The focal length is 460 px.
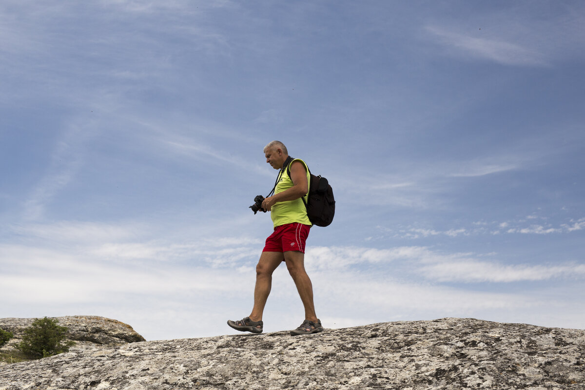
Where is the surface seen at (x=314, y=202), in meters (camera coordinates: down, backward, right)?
(0.11, -6.95, 0.33)

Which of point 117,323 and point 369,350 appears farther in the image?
point 117,323

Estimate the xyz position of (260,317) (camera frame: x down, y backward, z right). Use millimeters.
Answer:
(1817, -6793, -475)

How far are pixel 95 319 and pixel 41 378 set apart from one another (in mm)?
8585

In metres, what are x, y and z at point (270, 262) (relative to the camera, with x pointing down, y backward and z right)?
(1.02, -6.91, -0.33)

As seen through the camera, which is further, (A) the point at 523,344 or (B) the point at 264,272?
(B) the point at 264,272

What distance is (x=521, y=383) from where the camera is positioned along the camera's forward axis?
4.09 metres

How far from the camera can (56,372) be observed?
5840 mm

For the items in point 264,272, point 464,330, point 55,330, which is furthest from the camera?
point 55,330

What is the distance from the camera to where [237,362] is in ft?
17.3

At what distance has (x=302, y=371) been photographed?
4.86 meters

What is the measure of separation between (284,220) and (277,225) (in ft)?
0.57

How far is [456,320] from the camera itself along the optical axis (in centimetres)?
620

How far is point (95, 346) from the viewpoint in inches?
507

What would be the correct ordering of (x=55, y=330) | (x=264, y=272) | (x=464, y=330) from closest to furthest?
(x=464, y=330) → (x=264, y=272) → (x=55, y=330)

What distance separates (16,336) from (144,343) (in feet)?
29.1

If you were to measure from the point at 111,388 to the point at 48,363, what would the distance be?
1.84 metres

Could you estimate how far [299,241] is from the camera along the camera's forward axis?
6.64 meters

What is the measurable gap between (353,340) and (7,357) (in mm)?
10506

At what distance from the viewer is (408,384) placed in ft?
14.4

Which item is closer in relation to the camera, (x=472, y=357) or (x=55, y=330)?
(x=472, y=357)

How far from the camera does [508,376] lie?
13.8 ft

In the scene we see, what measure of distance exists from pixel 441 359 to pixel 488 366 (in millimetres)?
540
